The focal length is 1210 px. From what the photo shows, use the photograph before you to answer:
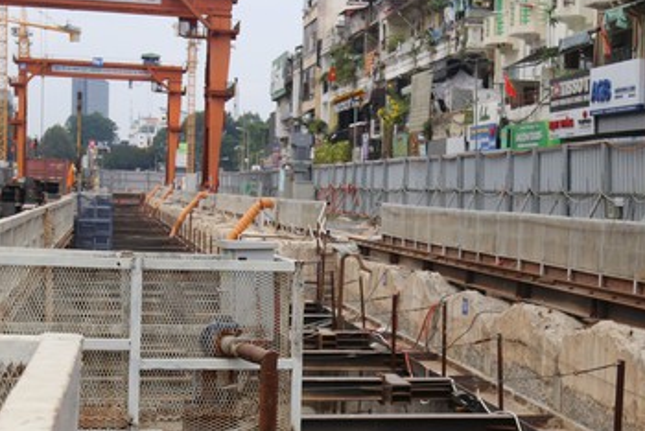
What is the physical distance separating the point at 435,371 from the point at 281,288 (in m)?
10.1

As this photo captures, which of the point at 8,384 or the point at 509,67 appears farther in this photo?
the point at 509,67

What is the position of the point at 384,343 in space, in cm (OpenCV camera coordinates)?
(112, 233, 2204)

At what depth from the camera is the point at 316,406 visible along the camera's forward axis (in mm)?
22091

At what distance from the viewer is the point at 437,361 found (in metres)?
20.5

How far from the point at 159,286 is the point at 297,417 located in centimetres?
154

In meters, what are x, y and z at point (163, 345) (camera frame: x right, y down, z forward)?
(-1.27, 1.04, 9.84)

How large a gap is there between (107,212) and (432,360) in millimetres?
19045

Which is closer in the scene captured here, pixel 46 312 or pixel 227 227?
pixel 46 312

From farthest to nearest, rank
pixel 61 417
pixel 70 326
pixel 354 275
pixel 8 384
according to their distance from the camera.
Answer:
pixel 354 275 > pixel 70 326 > pixel 8 384 > pixel 61 417

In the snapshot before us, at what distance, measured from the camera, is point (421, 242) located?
104 feet

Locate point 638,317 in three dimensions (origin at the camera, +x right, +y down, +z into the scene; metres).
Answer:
(4.76, 1.54, 17.97)

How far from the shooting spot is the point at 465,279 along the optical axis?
88.9 ft

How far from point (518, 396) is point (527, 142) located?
3261cm

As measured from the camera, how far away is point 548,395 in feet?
53.8

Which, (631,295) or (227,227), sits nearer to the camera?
(631,295)

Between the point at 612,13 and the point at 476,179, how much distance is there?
13.8m

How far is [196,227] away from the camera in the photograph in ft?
153

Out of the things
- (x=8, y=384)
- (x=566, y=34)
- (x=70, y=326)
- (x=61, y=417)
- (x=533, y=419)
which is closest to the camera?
(x=61, y=417)

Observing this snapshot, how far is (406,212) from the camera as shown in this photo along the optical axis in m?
33.4

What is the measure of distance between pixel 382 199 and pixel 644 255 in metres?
26.1

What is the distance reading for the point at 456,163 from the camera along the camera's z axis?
35.4 m

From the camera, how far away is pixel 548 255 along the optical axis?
22242 millimetres
